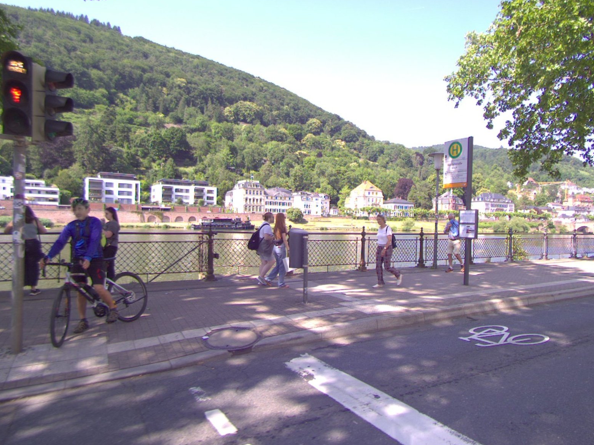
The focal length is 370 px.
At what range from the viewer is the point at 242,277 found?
9417mm

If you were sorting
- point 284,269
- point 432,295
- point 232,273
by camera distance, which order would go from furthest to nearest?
point 232,273
point 284,269
point 432,295

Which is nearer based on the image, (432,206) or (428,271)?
(428,271)

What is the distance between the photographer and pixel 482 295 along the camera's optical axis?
7.37m

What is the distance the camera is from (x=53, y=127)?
439 cm

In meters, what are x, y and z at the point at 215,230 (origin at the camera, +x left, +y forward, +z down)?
(2.13, 9.95, 0.20)

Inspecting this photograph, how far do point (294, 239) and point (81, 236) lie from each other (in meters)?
3.25

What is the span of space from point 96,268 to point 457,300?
5.98m

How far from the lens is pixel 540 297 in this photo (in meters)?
7.85

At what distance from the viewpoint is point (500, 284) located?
8.72 m

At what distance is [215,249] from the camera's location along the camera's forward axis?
999 centimetres

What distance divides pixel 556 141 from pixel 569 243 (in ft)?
15.3

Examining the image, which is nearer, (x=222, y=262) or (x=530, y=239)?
(x=222, y=262)

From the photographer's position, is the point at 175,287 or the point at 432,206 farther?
the point at 432,206

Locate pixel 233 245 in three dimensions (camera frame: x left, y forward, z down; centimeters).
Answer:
(170, 1004, 60)

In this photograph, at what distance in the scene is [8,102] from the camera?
4.07m

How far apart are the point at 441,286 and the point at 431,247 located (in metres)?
4.10

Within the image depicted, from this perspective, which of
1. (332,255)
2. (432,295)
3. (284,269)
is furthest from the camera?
(332,255)

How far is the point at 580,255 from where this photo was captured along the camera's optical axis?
17.5 meters

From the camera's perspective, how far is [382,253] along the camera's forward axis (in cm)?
861

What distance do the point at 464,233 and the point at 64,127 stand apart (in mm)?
8150

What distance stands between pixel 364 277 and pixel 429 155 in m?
5.35

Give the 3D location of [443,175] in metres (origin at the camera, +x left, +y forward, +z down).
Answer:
(-3.75, 9.44, -1.16)
